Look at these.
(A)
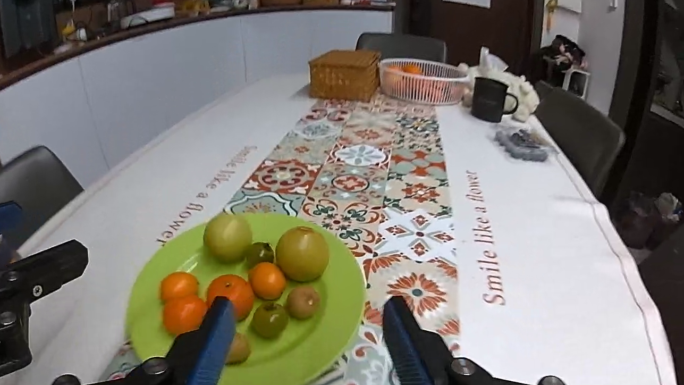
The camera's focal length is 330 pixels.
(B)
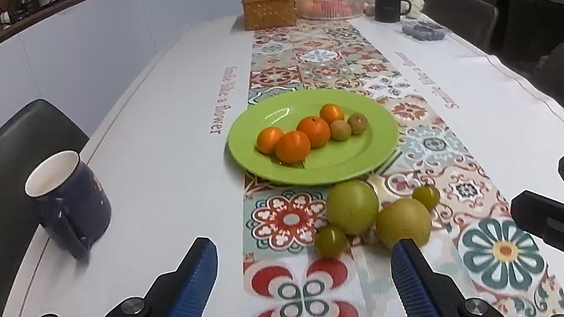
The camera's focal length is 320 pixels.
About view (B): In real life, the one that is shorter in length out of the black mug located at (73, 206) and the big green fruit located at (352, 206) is the big green fruit.
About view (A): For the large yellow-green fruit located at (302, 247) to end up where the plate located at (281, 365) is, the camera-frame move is 0.015 m left, 0.084 m down and 0.058 m back.
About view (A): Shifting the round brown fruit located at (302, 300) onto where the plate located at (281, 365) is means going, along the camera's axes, 0.015 m left, 0.042 m down and 0.036 m back.
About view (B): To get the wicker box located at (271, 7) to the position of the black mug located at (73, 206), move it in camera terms 0.138 m left, 0.505 m down and 0.614 m back.
